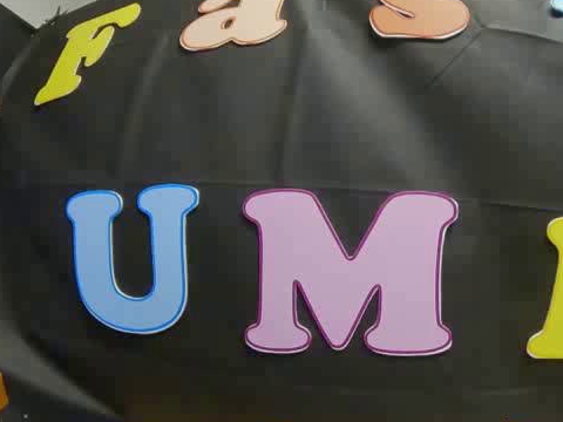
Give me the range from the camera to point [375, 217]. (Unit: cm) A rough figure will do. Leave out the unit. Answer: 56
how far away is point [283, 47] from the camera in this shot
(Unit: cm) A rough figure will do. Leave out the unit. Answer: 68
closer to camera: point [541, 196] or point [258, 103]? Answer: point [541, 196]
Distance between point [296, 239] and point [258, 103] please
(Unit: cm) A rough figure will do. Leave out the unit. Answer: 29
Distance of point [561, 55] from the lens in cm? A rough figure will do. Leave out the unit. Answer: 53
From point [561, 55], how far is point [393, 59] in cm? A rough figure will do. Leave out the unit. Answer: 34
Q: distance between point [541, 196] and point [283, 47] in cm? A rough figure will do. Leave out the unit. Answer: 56
